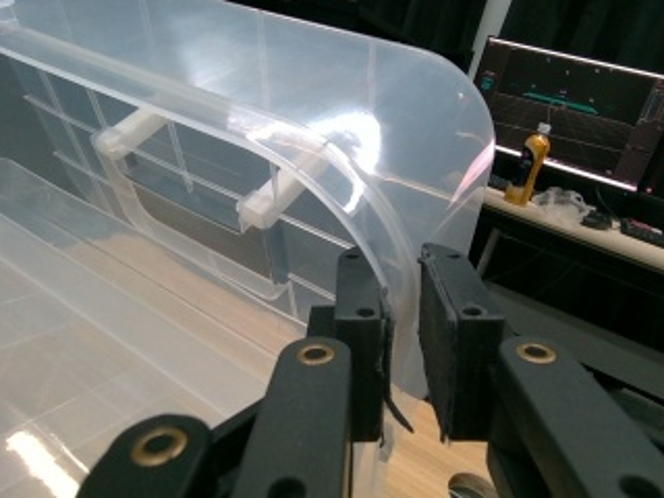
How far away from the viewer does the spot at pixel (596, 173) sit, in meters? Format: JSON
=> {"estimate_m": 1.379}
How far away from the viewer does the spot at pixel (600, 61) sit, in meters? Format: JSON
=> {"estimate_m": 1.321}
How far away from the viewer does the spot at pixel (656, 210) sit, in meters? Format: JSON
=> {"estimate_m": 1.405}
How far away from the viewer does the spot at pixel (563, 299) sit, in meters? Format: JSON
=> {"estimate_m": 1.795}
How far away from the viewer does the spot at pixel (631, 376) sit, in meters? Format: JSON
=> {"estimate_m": 1.457}
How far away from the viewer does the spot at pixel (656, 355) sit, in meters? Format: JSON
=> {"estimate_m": 1.426}
